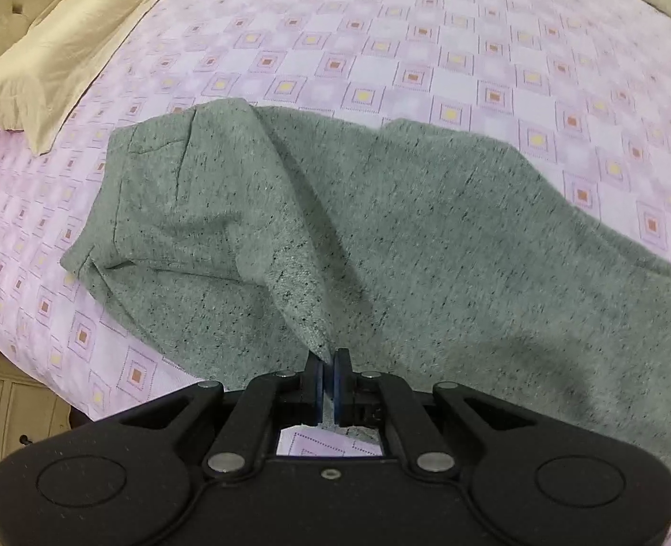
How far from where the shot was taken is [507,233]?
8.46 inches

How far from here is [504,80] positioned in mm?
283

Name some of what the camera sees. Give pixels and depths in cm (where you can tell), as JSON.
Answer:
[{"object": "bed sheet", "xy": [376, 60], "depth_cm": 31.0}, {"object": "beige pillow", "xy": [58, 50]}]

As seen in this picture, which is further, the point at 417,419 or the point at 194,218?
the point at 194,218

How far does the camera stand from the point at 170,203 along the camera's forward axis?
0.234 metres

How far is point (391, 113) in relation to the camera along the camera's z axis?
28.3 cm

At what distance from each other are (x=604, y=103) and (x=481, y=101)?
15.1 cm

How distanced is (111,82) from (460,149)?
0.487m

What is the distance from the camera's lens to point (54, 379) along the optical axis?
27.6 centimetres

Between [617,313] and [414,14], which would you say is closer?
[617,313]

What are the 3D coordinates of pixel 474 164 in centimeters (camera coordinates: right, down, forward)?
(9.4, -7.4, 22.1)

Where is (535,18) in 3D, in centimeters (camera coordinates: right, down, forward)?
(25.8, -33.0, 31.8)

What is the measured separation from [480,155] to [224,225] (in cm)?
17.8

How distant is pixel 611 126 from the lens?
252 millimetres

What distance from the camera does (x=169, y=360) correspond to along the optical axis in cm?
24.8

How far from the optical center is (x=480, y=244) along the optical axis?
216mm

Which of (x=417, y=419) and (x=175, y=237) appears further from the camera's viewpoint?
(x=175, y=237)

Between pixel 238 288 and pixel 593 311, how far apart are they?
9.58 inches
